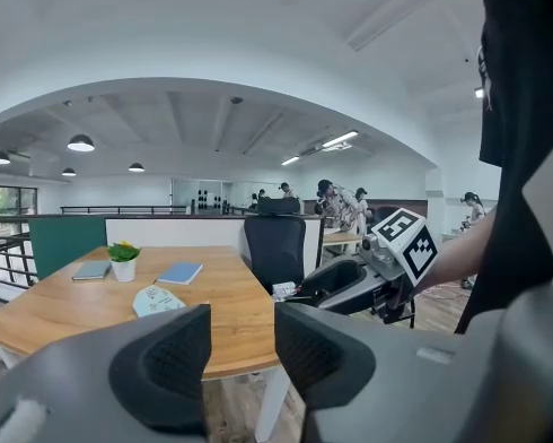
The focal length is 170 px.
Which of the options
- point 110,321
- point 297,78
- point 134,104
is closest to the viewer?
point 110,321

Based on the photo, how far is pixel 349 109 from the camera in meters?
1.81

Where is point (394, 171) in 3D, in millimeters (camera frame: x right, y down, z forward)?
(3129, -1274, 4068)

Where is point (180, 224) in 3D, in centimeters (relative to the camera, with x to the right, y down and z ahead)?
(-68.4, 2.3, 108.6)

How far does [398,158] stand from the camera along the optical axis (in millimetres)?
3929

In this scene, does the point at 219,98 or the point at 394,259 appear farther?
the point at 219,98

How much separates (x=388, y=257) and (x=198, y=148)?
563.7 centimetres

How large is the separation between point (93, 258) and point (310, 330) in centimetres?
120.2

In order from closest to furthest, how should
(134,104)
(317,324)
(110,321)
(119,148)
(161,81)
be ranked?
1. (317,324)
2. (110,321)
3. (161,81)
4. (134,104)
5. (119,148)

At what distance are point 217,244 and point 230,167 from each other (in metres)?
4.39

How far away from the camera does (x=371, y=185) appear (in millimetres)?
4631

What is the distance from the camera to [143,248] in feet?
3.12

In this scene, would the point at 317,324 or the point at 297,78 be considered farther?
the point at 297,78

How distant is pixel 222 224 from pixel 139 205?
4762 millimetres

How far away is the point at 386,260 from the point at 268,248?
1.08m

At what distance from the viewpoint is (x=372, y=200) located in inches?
180.98

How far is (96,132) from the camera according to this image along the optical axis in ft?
8.42

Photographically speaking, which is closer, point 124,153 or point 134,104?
point 134,104

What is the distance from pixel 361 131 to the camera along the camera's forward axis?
2180mm

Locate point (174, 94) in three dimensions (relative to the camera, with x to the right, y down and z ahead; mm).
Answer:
(-1871, -2493, 2422)

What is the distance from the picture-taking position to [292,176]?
558.5cm

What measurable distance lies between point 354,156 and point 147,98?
562.1cm

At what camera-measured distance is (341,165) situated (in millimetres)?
5350
